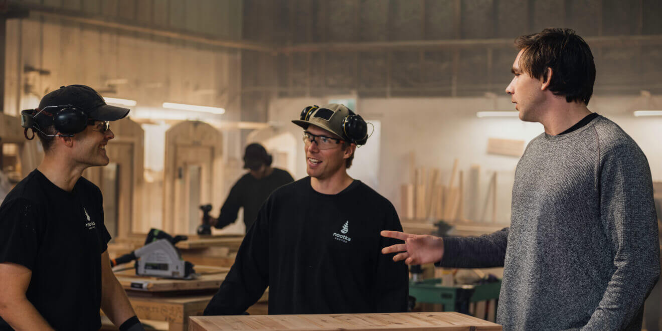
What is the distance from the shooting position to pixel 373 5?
10391mm

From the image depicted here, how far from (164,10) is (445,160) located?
488cm

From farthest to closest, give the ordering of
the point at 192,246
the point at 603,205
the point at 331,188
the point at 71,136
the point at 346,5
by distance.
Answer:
the point at 346,5, the point at 192,246, the point at 331,188, the point at 71,136, the point at 603,205

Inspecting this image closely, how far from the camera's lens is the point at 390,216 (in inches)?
107

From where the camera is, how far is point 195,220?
978 cm

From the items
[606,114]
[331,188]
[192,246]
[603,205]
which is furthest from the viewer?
[606,114]

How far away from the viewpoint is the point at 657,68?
8.73 metres

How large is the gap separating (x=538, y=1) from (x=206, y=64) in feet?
17.2

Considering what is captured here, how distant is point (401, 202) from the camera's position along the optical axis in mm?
9930

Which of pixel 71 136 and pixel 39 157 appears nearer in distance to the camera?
pixel 71 136

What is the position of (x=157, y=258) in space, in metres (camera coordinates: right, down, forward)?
(-1.07, 0.57, 3.87)

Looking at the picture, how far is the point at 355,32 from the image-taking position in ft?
34.4

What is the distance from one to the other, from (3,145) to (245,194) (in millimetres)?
3071

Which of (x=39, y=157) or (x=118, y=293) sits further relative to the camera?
(x=39, y=157)

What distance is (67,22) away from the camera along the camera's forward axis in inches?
329

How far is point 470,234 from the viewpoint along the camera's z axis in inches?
362

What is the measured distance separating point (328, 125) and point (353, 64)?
7.77 metres

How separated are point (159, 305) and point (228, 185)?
6601 mm

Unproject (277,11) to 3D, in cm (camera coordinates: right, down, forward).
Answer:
(-92, -263, 1079)

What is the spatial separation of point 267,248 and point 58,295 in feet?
2.91

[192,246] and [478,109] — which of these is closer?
[192,246]

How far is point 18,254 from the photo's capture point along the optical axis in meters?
1.97

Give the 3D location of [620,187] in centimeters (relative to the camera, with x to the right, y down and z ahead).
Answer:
(83, 6, 180)
